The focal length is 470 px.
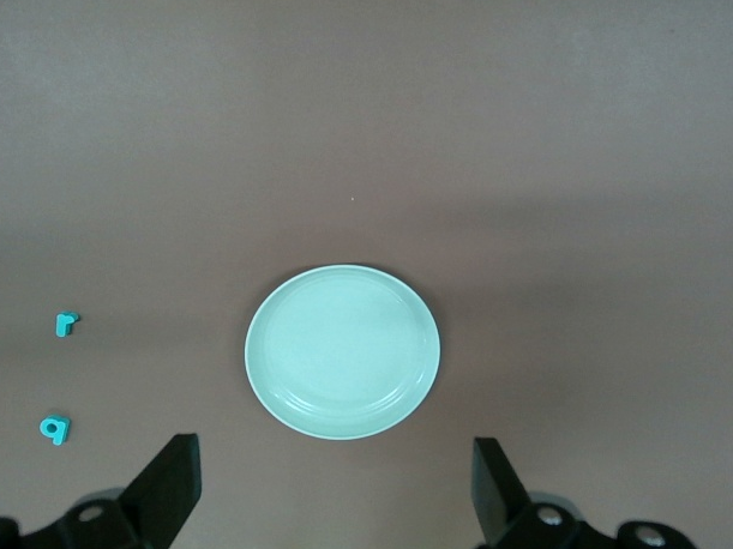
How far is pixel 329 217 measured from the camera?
0.45 meters

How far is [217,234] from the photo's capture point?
452mm

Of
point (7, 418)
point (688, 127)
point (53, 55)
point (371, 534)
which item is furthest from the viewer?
point (371, 534)

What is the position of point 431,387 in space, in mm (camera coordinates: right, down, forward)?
(73, 127, 520)

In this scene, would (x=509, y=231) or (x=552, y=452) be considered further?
(x=552, y=452)

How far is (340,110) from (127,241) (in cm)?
23.9

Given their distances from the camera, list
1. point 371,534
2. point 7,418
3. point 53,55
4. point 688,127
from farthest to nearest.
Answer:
1. point 371,534
2. point 7,418
3. point 688,127
4. point 53,55

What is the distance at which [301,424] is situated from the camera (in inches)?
19.61

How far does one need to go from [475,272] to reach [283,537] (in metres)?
0.41

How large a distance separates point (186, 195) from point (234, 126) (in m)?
0.08

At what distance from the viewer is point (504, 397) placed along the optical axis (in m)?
0.53

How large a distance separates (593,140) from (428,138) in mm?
162

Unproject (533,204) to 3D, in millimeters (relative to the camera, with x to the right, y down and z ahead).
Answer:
(167, -70, 463)

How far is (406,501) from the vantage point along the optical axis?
569 millimetres

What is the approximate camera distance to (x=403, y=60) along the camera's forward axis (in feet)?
1.36

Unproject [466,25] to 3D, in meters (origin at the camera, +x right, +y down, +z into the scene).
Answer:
(0.088, -0.221, 0.410)

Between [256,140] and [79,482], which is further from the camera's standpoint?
[79,482]

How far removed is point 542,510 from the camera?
0.10 meters

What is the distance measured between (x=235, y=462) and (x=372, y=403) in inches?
6.96

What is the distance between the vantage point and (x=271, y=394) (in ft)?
1.61

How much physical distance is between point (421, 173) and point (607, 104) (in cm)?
18.8

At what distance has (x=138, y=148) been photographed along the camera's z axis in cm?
42.3
